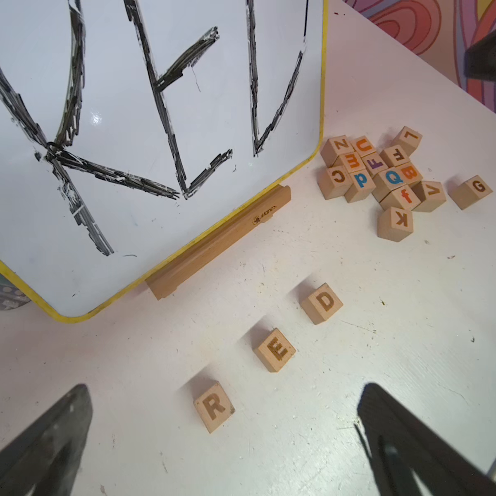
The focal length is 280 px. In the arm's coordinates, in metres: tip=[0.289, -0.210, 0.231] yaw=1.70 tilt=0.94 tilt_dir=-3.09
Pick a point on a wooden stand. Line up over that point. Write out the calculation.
Wooden stand: at (164, 281)
Where the gripper would land: (206, 395)
Error right in the picture ≈ -0.044 m
Error up in the picture ≈ 0.095 m
Picture right, in the arm's axes = (cos(yaw), sin(yaw)) = (cos(1.70), sin(1.70)) = (-0.129, 0.992)
Picture up, in the arm's axes = (-sin(yaw), cos(yaw)) = (-0.992, -0.129)
Move = error right × picture right + error up × picture up = -0.044 × (-0.129, 0.992) + 0.095 × (-0.992, -0.129) = (-0.089, -0.056) m
Target = tip + move = (0.289, -0.210) + (-0.089, -0.056) = (0.200, -0.266) m
Distance to move = √((-0.089)² + (-0.056)²) = 0.105 m
Lined up before moving (within 0.02 m)? 0.105 ≥ 0.02, so no
